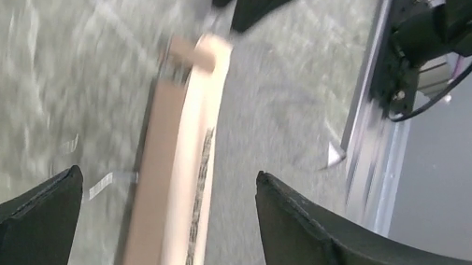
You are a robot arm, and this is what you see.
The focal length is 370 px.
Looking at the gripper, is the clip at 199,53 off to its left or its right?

right

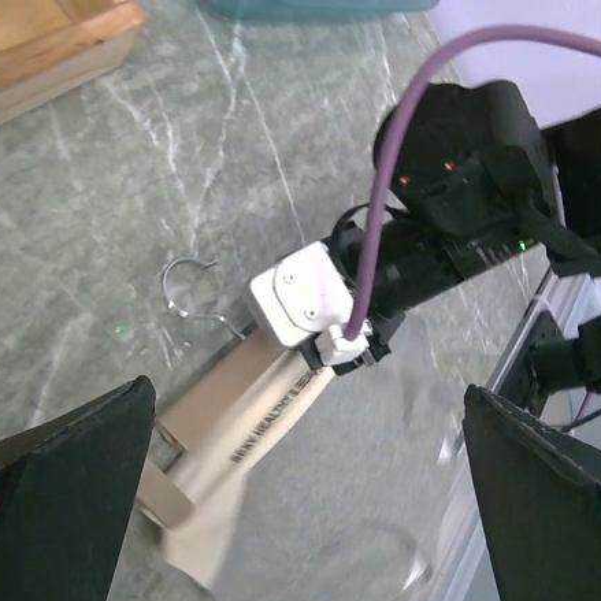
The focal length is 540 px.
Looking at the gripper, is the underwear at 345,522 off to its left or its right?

right

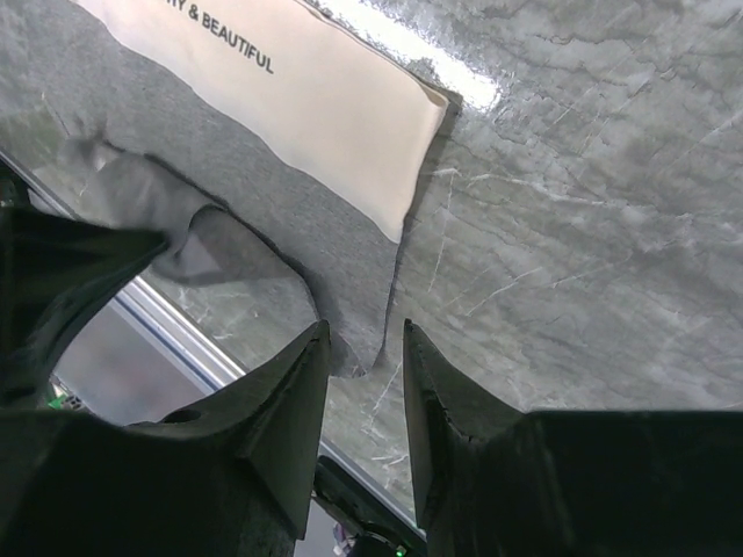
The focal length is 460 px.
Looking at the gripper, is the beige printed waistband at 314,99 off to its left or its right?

left

